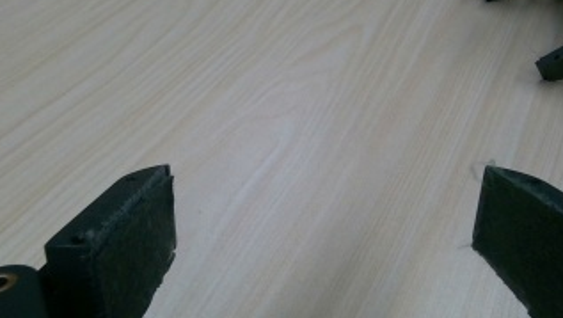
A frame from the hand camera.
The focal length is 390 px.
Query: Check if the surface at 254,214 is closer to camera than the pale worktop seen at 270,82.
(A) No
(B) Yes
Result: B
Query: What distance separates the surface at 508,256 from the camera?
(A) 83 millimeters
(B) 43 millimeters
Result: A
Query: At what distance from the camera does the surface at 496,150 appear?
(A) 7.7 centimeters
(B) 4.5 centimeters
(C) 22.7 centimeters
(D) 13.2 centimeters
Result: C
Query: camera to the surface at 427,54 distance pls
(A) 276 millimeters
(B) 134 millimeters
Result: A
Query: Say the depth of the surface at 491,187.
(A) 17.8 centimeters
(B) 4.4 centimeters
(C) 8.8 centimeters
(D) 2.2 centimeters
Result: C
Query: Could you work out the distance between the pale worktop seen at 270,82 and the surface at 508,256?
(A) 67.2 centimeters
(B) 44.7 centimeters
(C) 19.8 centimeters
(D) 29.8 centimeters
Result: C
